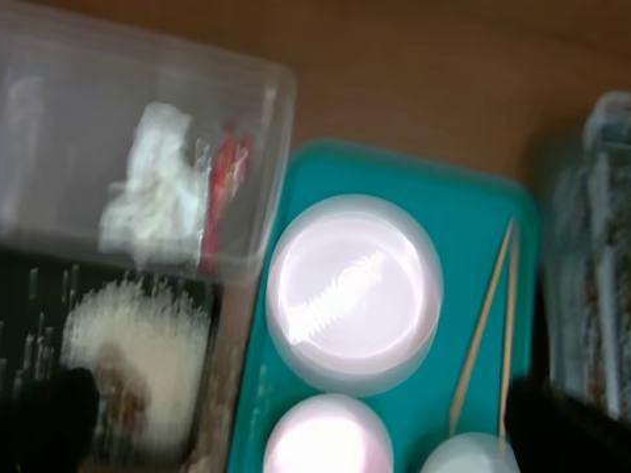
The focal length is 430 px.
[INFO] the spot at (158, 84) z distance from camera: 0.440 meters.
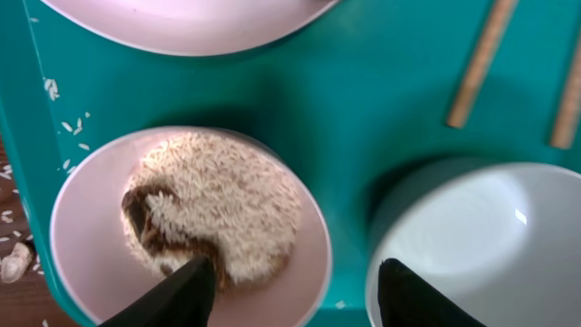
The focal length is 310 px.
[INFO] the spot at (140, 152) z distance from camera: 0.146 meters.
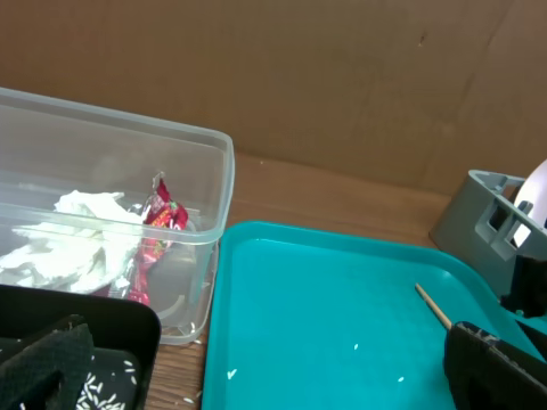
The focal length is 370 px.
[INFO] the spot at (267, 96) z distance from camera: 0.572 meters.
